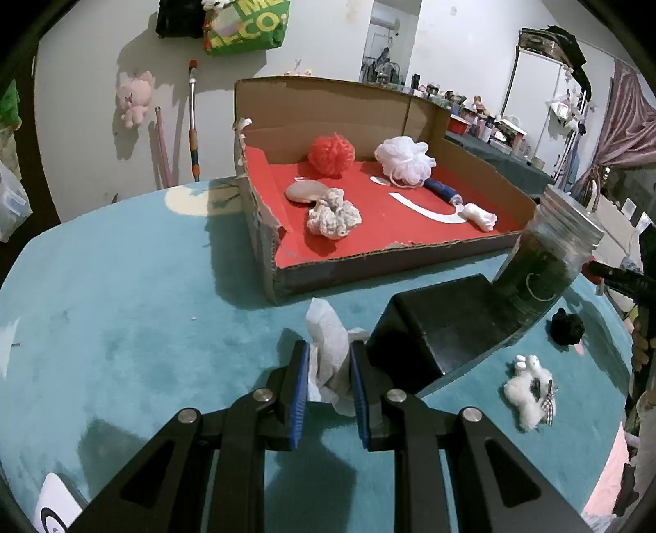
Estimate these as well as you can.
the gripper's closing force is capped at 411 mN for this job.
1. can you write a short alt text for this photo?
a robot gripper holds a crumpled white tissue over a blue-green table with an open cardboard box and small soft items.
2. depth of point (414, 84)
Measure in cm. Leave out the unit.
101.1
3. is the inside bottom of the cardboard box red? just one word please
yes
4. What's the camera depth reading for the cream scrunchie at (334, 219), in cm? Leave out the unit.
19.1
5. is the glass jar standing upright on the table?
no, it's tilted over at an angle.
6. Give the range difference of the cardboard box at (340, 107) relative to the crumpled white tissue at (328, 349). Measure in cm. Leave out the unit.
18.9
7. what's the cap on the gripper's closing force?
411 mN
8. In this picture, how far from the camera is the white bath puff at (404, 161), in cm? Leave out the unit.
30.9
